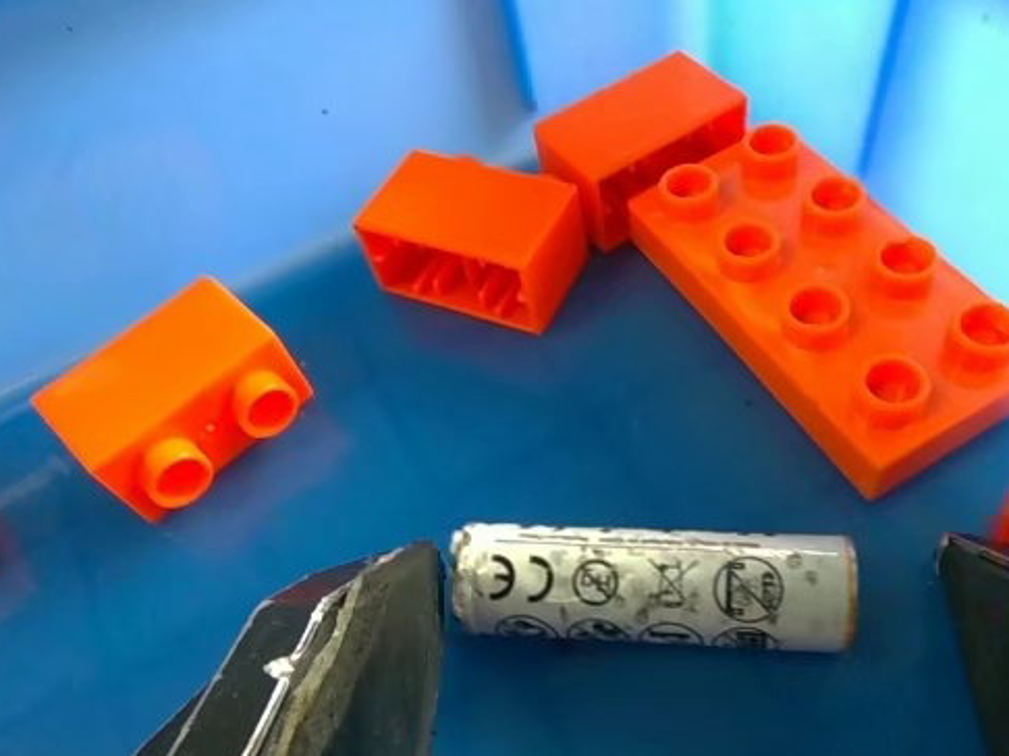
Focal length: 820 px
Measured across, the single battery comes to 1.3 centimeters.
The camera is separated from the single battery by 9.3 centimeters.
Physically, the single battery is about 4.6 centimeters in length.
